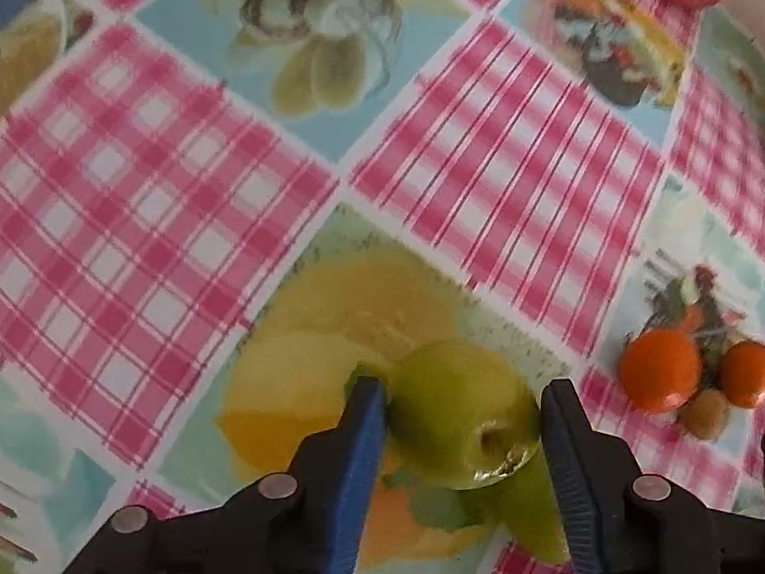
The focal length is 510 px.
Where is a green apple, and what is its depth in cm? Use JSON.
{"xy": [460, 416], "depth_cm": 10.4}
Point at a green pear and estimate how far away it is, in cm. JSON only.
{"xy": [524, 505], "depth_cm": 14.8}
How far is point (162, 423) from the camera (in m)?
0.131
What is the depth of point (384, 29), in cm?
20.6
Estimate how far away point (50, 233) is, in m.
0.128
